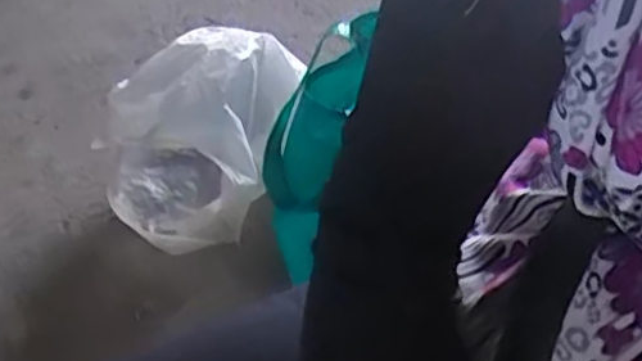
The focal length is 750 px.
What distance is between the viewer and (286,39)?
1.31m

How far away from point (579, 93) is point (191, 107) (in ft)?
2.31

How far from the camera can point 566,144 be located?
27.3cm

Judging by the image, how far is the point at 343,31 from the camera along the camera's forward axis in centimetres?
69.6

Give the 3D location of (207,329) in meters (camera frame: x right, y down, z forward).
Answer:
(-0.058, 0.076, 0.384)

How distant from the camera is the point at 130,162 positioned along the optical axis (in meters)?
1.00

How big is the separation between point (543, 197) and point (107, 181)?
81.1cm

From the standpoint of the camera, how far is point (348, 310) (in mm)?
337

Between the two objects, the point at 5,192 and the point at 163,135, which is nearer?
the point at 163,135

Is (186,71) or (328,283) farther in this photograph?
(186,71)

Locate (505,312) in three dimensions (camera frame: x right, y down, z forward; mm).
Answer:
(81, 58, 335)

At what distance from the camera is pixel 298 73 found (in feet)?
3.36

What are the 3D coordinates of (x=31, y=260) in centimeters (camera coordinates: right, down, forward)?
(-37.5, 10.3, 96.5)

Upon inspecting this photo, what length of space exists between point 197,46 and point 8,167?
1.061ft

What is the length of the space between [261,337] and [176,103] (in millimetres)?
590

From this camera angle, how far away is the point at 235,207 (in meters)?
0.92

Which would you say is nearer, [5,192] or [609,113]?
[609,113]

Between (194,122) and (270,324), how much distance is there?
570 mm

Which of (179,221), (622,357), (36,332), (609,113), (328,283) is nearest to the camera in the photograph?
(609,113)

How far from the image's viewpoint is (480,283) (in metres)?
0.36

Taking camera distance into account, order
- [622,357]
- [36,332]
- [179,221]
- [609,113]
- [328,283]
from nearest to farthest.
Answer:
1. [609,113]
2. [622,357]
3. [328,283]
4. [36,332]
5. [179,221]

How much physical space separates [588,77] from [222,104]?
711 mm

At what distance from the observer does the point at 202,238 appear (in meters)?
0.92
